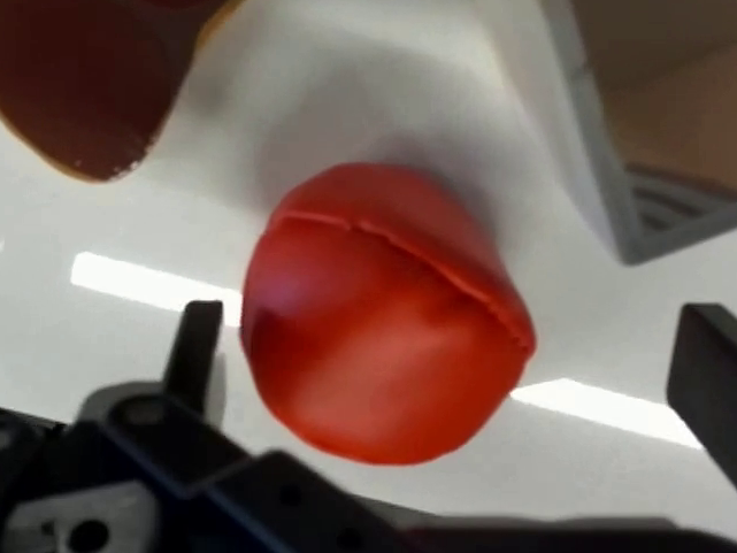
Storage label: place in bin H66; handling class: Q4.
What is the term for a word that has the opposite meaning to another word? Such a word is called an antonym.
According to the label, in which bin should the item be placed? The item should be placed in bin H66.
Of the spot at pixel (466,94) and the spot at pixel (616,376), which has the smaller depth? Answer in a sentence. Checking the spot at pixel (466,94) against the spot at pixel (616,376), the one with less depth is the spot at pixel (466,94).
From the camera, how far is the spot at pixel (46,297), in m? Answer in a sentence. The spot at pixel (46,297) has a depth from the camera of 0.194 m.
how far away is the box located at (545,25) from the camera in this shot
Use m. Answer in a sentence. From where the picture was taken, the box located at (545,25) is about 0.114 m away.
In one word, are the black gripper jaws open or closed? Open
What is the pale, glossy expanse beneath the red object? It is a flat work surface, such as a tabletop or counter.
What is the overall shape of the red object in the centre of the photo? The red object is roughly round, with a somewhat uneven outline.
